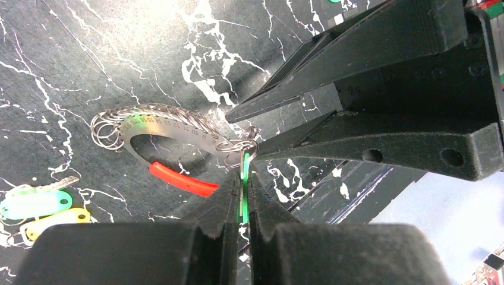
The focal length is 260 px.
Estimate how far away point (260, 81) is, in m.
0.269
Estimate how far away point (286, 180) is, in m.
0.315
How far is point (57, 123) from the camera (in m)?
0.211
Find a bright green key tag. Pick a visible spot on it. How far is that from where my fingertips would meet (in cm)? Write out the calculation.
Where the fingertips would meet: at (243, 175), depth ≈ 14.9 cm
Bright green key tag: at (34, 205), depth ≈ 21.5 cm
Ahead = object depth − fingertip depth = 21.5 − 14.9 = 6.6 cm
Right of the fingertips ≈ -17.8 cm
Down from the fingertips ≈ 3.3 cm
Total distance = √(ahead² + right² + down²) = √(6.6² + (-17.8)² + 3.3²) = 19.3 cm
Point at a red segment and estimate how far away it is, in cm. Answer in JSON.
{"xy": [184, 183], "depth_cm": 23.9}
